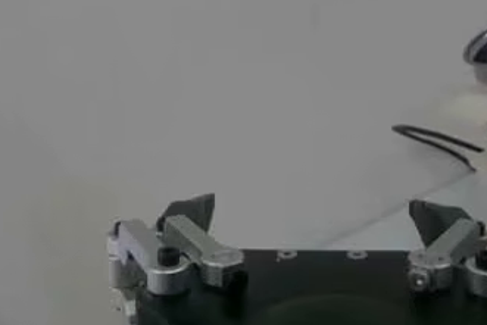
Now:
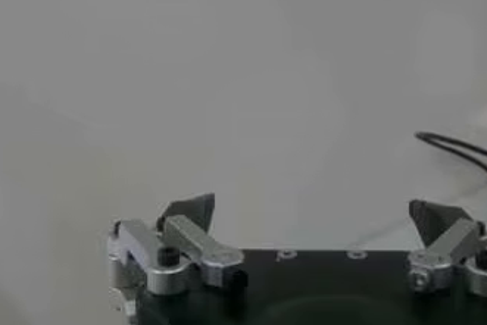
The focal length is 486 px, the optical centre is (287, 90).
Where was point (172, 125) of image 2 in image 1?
[146, 124]
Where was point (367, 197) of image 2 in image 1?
[344, 192]
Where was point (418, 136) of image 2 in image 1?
[395, 129]
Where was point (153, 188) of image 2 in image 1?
[127, 189]
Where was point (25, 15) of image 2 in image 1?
out of view
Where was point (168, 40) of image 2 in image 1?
[139, 37]
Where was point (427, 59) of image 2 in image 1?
[401, 52]
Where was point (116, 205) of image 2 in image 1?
[90, 206]
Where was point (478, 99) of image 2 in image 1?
[453, 90]
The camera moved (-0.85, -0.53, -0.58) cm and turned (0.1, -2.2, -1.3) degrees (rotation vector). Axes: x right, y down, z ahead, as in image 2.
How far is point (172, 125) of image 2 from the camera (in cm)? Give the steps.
Match in image 1: (146, 124)
Lens distortion: small
With the camera's turn undone = (146, 124) rotated by (-0.1, 2.2, 1.3) degrees = (165, 122)
Disparity in x = 165 - 172 = -7 px, too small to triangulate
Depth by eye: about 64.3 cm
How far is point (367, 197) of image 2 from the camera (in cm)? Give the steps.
Match in image 1: (344, 192)
Lens distortion: small
With the camera's turn undone = (344, 192) rotated by (-0.1, 2.2, 1.3) degrees = (361, 195)
Disparity in x = 361 - 367 = -6 px, too small to triangulate
Depth by eye: about 69.1 cm
